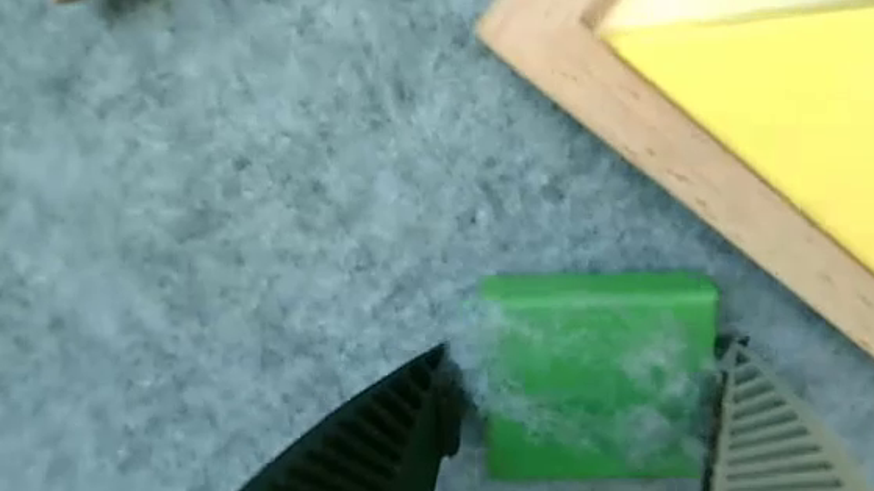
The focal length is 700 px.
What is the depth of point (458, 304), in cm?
11.3
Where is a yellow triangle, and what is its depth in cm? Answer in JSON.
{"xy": [863, 110], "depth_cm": 9.1}
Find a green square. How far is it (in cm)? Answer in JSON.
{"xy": [599, 358], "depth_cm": 10.6}
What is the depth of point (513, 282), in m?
0.108
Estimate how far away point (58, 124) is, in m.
0.100
